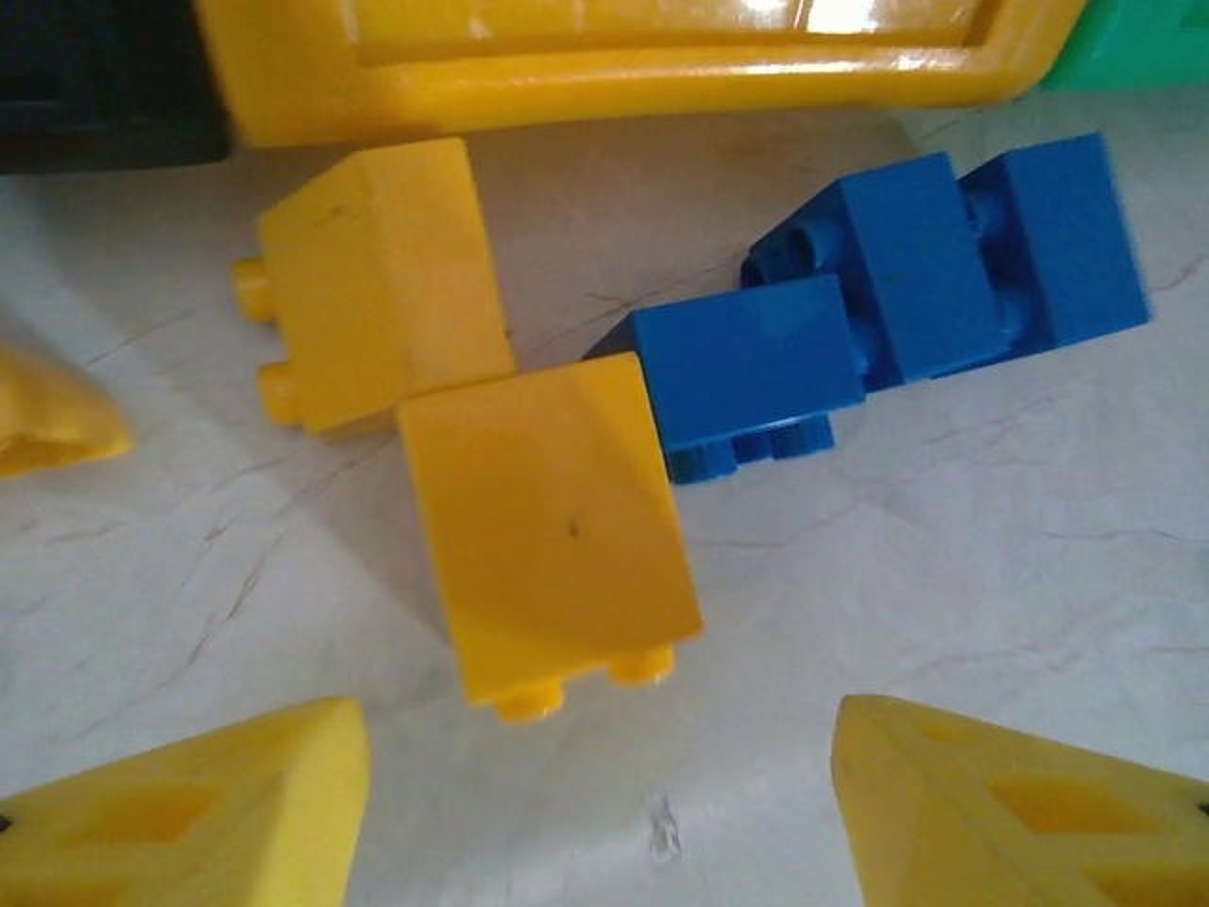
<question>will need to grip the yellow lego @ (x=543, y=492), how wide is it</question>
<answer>0.031 m</answer>
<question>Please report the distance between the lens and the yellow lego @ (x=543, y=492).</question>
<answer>0.093 m</answer>
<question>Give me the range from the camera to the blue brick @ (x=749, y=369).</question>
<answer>0.100 m</answer>
